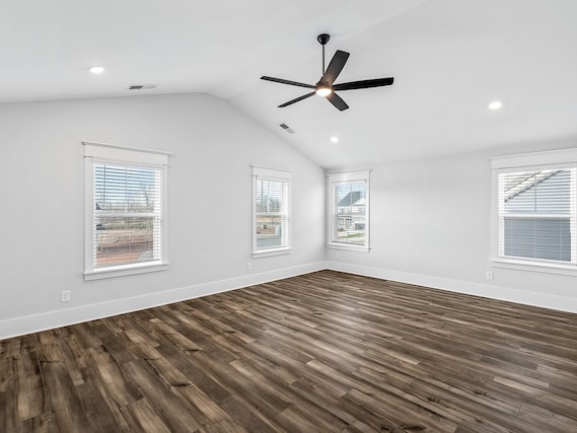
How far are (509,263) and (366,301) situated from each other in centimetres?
232

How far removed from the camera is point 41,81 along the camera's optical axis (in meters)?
2.86

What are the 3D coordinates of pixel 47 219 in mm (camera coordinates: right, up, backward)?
(-2855, -37, -3646)

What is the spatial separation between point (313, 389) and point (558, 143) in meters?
4.95

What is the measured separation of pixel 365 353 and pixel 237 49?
3332mm

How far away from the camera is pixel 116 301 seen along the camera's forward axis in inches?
165

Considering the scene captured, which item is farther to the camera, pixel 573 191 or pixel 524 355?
pixel 573 191

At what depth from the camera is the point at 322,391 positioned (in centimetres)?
244

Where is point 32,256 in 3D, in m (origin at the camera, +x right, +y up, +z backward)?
(-2.94, -0.46, -3.54)

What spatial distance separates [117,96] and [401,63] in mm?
3649

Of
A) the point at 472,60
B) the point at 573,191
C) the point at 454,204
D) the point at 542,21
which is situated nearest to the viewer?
the point at 542,21

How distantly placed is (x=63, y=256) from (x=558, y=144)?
687 cm

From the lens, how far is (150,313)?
4255 millimetres

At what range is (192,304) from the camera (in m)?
4.69

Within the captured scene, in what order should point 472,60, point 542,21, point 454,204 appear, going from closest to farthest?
point 542,21 < point 472,60 < point 454,204

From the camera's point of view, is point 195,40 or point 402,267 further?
point 402,267

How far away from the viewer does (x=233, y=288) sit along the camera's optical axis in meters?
5.59

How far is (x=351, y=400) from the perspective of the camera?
235 centimetres

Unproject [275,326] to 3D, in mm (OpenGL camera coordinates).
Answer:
(-165, -1329, -3846)

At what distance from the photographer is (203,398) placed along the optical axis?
7.68 feet

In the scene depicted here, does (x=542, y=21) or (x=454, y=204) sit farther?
(x=454, y=204)

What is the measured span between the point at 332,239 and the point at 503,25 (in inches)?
203

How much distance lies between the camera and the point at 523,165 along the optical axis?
4988 mm
